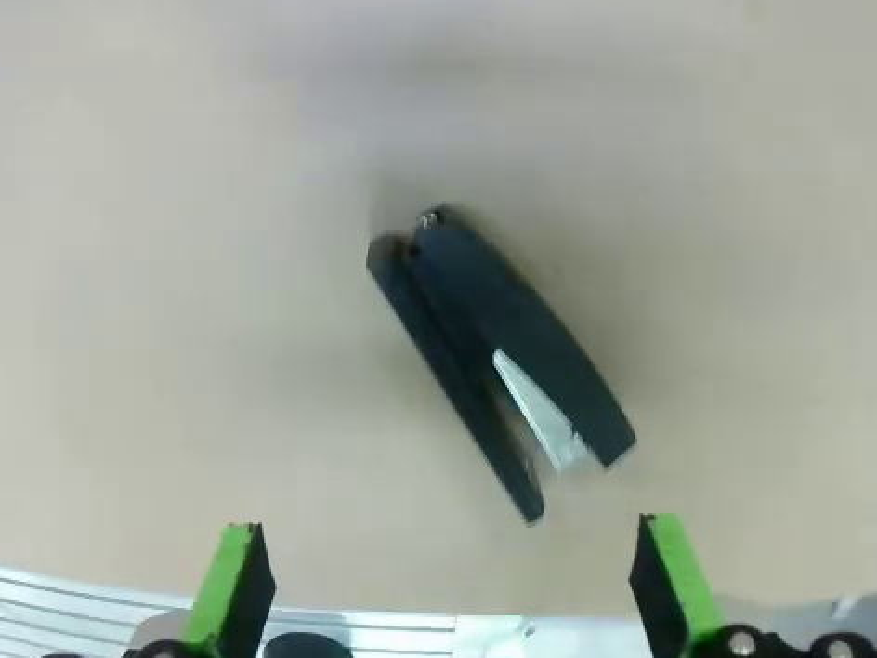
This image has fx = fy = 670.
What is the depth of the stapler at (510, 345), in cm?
22.5
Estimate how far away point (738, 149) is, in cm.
22.0
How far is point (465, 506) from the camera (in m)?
0.286
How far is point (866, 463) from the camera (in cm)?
27.9
